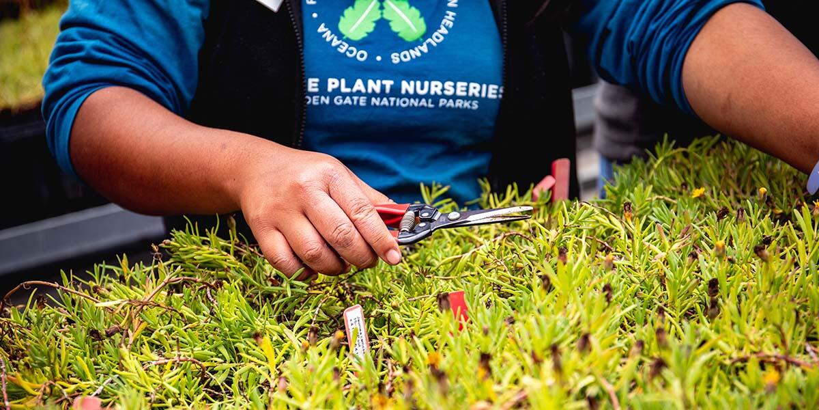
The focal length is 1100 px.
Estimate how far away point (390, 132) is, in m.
1.226
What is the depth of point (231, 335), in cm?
86.9
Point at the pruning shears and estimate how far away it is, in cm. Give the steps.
Pixel: (435, 220)
Endpoints: (385, 221), (531, 214)
Span in the image = sqrt((531 - 385)^2 + (221 - 214)^2) = 146 px
Real span: about 12.9 cm
Depth = focal length * real span / span in the image = 1100 * 12.9 / 146 = 97.2 cm
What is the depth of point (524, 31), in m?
1.266
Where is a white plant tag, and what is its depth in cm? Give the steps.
Pixel: (356, 329)
Endpoints: (351, 306), (361, 357)
Span in the image = sqrt((361 - 351)^2 + (357 - 306)^2) = 52 px
Real span: about 4.0 cm
Depth = focal length * real span / span in the image = 1100 * 4.0 / 52 = 84.6 cm
